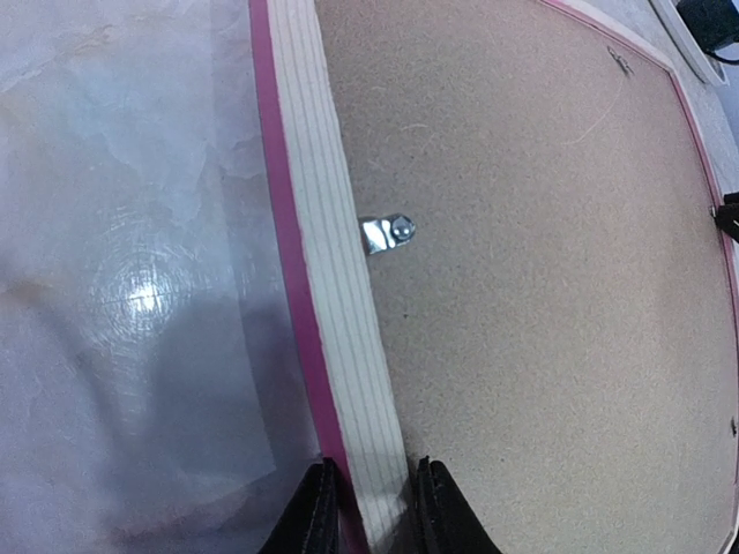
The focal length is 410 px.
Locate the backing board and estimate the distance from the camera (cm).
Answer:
(544, 301), 13.5 cm

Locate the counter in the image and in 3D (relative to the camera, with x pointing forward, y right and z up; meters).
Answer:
[127, 231], at (0.086, -0.059, 0.011)

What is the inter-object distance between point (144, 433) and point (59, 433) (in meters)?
0.022

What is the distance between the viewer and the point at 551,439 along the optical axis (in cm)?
12.8

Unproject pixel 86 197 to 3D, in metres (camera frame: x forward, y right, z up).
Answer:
(0.082, -0.070, 0.020)

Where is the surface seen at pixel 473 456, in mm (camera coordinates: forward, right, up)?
(113, 31, -54)

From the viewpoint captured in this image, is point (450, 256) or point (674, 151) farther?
point (674, 151)

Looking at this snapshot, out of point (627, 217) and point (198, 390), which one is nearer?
point (198, 390)

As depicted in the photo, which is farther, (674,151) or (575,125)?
(674,151)

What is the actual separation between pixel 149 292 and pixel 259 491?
0.055 m

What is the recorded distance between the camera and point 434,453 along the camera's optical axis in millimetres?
107

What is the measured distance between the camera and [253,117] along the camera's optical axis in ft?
0.341

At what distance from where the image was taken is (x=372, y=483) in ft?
0.288

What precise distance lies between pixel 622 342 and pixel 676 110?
0.728ft

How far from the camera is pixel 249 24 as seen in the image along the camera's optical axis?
107 mm

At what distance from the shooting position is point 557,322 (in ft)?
0.447

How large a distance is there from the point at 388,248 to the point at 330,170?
1.08 inches

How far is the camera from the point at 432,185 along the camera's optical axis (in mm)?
123

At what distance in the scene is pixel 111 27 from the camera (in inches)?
3.46
